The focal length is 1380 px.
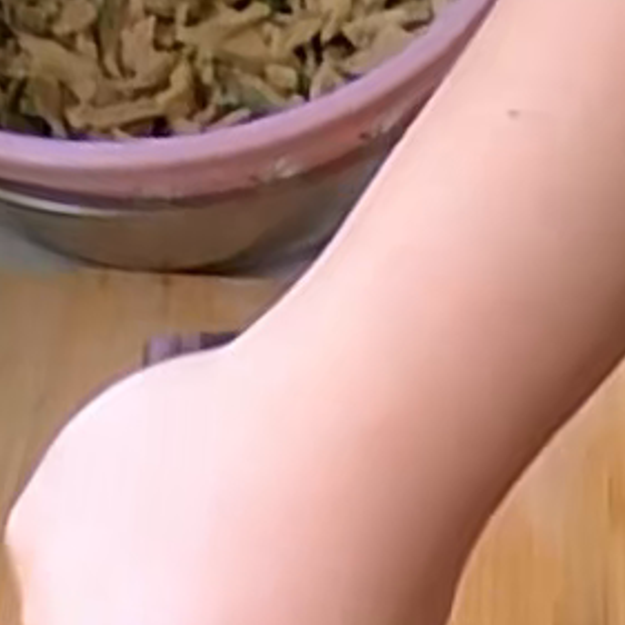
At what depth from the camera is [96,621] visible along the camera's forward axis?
9.71 inches

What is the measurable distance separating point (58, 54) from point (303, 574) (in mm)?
407

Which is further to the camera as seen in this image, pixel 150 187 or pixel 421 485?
pixel 150 187

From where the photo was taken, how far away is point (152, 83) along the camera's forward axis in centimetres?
58.9

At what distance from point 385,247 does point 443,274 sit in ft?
0.038

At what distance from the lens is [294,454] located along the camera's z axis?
0.797 feet

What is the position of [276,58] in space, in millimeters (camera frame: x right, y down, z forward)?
(-15, -109, 596)

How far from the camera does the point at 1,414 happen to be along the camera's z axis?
511 millimetres

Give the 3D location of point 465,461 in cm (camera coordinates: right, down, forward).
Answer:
(2.7, 2.7, 24.4)

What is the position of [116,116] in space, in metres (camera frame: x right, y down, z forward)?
(-0.082, -0.082, 0.584)

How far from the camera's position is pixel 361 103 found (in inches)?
19.42

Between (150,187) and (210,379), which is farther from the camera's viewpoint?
(150,187)

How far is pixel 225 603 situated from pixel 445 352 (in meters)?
0.058

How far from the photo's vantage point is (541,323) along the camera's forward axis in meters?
0.245

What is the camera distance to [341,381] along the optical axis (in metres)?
0.243

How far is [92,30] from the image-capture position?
603mm

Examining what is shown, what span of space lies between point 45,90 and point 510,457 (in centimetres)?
40.1

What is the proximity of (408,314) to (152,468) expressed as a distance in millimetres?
55

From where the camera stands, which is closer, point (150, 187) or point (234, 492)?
point (234, 492)

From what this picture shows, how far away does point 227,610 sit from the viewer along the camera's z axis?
0.787 ft
